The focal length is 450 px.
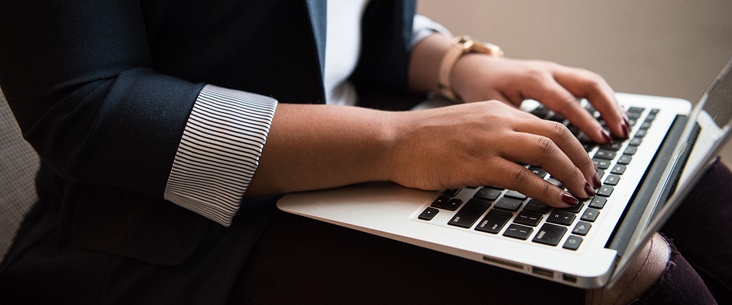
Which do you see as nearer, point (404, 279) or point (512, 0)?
point (404, 279)

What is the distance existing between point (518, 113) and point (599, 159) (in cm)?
12

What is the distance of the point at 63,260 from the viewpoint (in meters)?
0.58

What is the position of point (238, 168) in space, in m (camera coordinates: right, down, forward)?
(-0.13, 0.02, 0.48)

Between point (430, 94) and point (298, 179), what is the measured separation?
0.52 m

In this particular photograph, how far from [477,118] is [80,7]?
0.41m

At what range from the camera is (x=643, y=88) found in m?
1.29

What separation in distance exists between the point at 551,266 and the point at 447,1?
1.29 metres

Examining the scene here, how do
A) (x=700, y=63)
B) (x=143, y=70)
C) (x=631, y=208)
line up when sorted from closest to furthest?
(x=631, y=208)
(x=143, y=70)
(x=700, y=63)

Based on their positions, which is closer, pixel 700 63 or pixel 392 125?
pixel 392 125

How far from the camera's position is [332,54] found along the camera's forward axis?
71cm

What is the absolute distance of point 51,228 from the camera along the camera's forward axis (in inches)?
24.5

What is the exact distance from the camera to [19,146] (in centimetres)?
70

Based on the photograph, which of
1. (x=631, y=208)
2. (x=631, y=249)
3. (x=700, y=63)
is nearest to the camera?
(x=631, y=249)

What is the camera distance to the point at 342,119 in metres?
0.50

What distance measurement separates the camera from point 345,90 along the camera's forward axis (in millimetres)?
852

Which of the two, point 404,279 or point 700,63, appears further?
point 700,63

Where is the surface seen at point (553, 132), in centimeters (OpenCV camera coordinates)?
(19, -2, 46)

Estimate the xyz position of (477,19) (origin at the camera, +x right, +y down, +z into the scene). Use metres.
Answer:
(0.36, -0.43, 1.45)

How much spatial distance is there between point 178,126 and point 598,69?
125 cm

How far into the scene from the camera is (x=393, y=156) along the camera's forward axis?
0.50 metres

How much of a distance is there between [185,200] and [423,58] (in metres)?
0.55

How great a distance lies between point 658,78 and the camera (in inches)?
49.4
